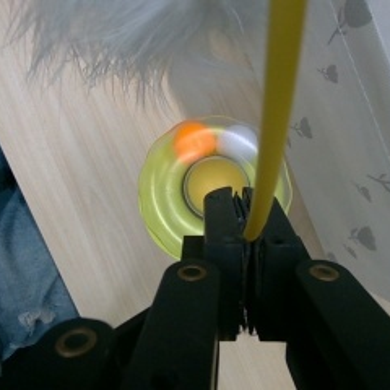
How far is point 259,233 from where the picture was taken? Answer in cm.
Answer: approximately 8.6 centimeters
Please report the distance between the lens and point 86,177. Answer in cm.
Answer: approximately 36.3 centimeters
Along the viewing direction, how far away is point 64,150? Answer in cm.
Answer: approximately 36.1 centimeters
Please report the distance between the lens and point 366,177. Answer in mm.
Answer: approximately 222 millimeters
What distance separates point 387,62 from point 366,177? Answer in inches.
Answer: approximately 3.0 inches
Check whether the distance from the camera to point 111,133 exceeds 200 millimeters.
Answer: yes
